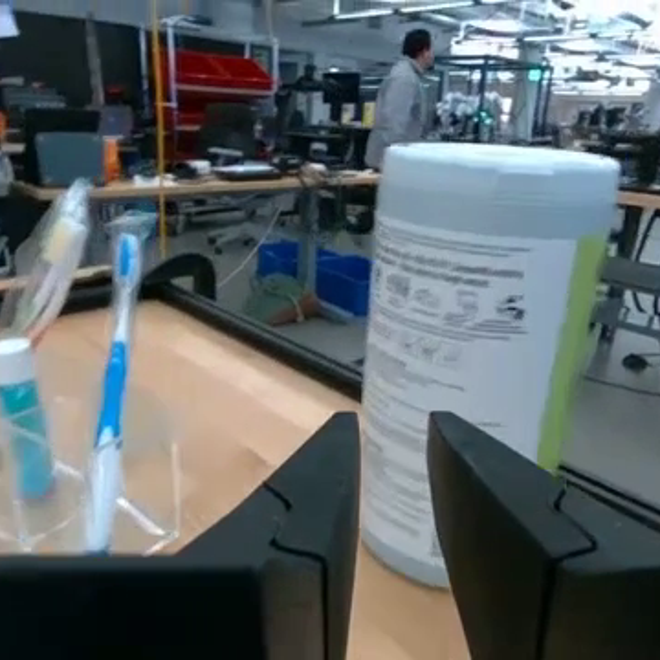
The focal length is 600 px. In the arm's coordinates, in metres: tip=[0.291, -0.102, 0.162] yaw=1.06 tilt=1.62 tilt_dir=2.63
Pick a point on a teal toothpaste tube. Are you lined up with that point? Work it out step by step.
Teal toothpaste tube: at (21, 426)
Where the gripper would land if it went straight down: below the picture
Gap right in the picture: about -0.184 m
Gap up in the picture: about 0.196 m
Picture right, in the arm's axes = (cos(yaw), sin(yaw)) = (cos(1.06), sin(1.06)) = (0.489, 0.872)
Picture up, in the arm's axes = (-sin(yaw), cos(yaw)) = (-0.872, 0.489)
Move = gap right * picture right + gap up * picture up = -0.184 * (0.489, 0.872) + 0.196 * (-0.872, 0.489) = (-0.261, -0.065) m
Target = tip + move = (0.291, -0.102) + (-0.261, -0.065) = (0.030, -0.167) m
Distance to move = sqrt((-0.261)^2 + (-0.065)^2) = 0.269 m
Lined up (within 0.02 m)? 0.269 >= 0.02, so no
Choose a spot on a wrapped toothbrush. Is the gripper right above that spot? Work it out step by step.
Wrapped toothbrush: at (46, 257)
Where the gripper would land if it went straight down: below the picture
Gap right in the picture: about -0.172 m
Gap up in the picture: about 0.229 m
Picture right, in the arm's axes = (cos(yaw), sin(yaw)) = (cos(1.06), sin(1.06)) = (0.489, 0.872)
Picture up, in the arm's axes = (-sin(yaw), cos(yaw)) = (-0.872, 0.489)
Move = gap right * picture right + gap up * picture up = -0.172 * (0.489, 0.872) + 0.229 * (-0.872, 0.489) = (-0.284, -0.038) m
Target = tip + move = (0.291, -0.102) + (-0.284, -0.038) = (0.007, -0.140) m
Distance to move = sqrt((-0.284)^2 + (-0.038)^2) = 0.287 m
Lined up (within 0.02 m)? 0.287 >= 0.02, so no
